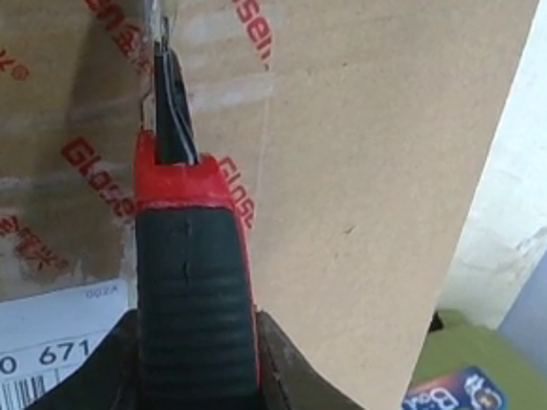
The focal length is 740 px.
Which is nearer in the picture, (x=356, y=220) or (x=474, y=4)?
(x=474, y=4)

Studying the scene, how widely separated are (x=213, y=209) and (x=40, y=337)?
7.3 cm

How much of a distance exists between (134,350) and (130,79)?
47 mm

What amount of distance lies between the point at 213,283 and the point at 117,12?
5.0 centimetres

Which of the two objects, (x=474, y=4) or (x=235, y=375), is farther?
(x=474, y=4)

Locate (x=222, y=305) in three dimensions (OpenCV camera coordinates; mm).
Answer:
(-7, 13, 98)

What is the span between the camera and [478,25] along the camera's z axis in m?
0.16

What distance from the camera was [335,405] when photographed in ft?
0.30

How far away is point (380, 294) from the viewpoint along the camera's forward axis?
0.20m

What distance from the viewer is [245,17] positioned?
5.11 inches

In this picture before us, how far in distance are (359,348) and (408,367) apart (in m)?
0.03

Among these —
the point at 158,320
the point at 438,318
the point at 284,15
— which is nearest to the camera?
the point at 158,320

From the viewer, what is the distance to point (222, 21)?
5.04 inches

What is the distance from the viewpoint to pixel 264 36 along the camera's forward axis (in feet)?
0.44

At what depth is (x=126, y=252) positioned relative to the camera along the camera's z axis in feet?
0.49

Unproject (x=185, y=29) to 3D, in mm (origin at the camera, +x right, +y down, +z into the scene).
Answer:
(-15, -30, 125)

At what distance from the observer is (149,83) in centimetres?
12.9

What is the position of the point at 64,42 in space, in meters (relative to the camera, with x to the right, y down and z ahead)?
(-0.034, -0.026, 0.118)

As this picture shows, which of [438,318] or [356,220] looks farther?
[438,318]

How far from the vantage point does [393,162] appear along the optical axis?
0.561 feet

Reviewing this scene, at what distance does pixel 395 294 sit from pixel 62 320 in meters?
0.09

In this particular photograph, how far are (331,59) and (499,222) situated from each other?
0.46 m

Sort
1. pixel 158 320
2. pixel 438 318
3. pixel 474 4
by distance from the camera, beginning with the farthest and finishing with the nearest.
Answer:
pixel 438 318
pixel 474 4
pixel 158 320
